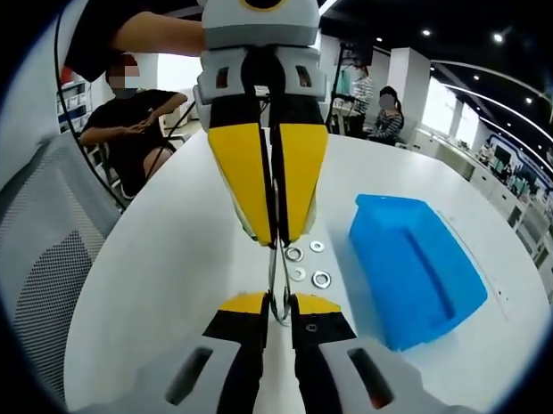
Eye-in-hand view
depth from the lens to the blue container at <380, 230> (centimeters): 15
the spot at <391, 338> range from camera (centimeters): 11
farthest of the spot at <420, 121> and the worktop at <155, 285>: spot at <420, 121>
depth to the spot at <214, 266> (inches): 7
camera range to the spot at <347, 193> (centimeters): 30
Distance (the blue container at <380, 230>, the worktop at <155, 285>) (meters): 0.21
